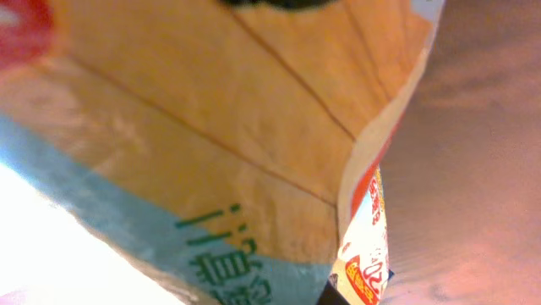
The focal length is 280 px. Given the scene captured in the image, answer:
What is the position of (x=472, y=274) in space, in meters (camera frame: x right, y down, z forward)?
(0.218, 0.131, 0.289)

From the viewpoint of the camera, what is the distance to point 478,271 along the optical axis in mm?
290

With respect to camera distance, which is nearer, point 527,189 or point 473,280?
point 527,189

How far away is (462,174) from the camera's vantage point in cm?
21.1

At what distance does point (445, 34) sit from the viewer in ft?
0.497

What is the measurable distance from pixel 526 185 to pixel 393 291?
0.522 ft

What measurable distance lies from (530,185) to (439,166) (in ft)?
0.449

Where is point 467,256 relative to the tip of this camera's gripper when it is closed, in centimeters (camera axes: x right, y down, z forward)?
(19.6, 6.8, 17.2)

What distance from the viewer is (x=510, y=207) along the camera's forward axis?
25.9 centimetres

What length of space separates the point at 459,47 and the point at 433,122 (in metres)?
0.046

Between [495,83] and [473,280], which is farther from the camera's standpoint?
[473,280]

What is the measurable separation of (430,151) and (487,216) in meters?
0.126

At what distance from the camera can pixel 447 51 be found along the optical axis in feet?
0.515

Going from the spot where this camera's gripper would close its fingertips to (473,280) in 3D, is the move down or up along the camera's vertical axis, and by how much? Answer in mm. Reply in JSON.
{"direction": "down", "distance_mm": 106}

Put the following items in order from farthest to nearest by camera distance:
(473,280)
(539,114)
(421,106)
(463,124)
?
(473,280) > (539,114) > (463,124) > (421,106)

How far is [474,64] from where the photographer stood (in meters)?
0.169

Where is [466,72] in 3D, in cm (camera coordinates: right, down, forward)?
(12.3, -4.9, 16.9)

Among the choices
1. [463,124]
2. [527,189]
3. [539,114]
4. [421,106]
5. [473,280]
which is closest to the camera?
[421,106]

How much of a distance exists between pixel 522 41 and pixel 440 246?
6.71 inches

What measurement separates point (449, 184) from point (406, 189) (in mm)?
45

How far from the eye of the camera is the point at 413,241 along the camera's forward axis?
0.224 metres

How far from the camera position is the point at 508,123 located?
8.10 inches

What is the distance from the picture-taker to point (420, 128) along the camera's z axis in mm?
175

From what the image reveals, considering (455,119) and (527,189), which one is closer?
(455,119)

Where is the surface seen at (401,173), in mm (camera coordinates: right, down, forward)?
(91, 15, 185)

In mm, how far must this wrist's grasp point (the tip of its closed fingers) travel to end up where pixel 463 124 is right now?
173
